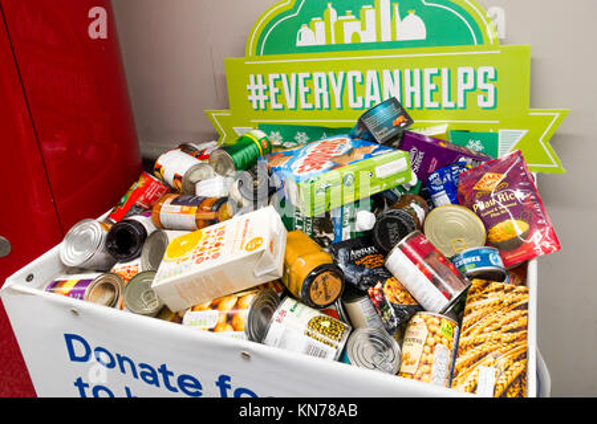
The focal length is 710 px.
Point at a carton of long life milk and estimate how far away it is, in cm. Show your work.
Pixel: (222, 260)
Edge pixels: (154, 290), (285, 229)
Size in pixels = sqrt((285 - 154)^2 + (290 - 229)^2) = 145 px
Real size ≈ 16.1 cm
Distance = focal length * real size / size in pixels = 710 * 16.1 / 145 = 78.8 cm
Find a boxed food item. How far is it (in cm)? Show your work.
Pixel: (336, 172)
Edge pixels: (272, 179), (409, 164)
Size in pixels = sqrt((409 - 272)^2 + (179 - 164)^2) = 138 px
Real size ≈ 17.2 cm
Distance = focal length * real size / size in pixels = 710 * 17.2 / 138 = 88.5 cm
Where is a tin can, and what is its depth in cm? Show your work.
Pixel: (238, 313)
Edge pixels: (183, 325), (279, 302)
Size in pixels = sqrt((279 - 183)^2 + (325 - 302)^2) = 99 px
Real size ≈ 10.8 cm
Distance = focal length * real size / size in pixels = 710 * 10.8 / 99 = 77.5 cm
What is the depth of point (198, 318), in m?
0.78
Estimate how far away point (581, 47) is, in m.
0.95
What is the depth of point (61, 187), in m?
1.03
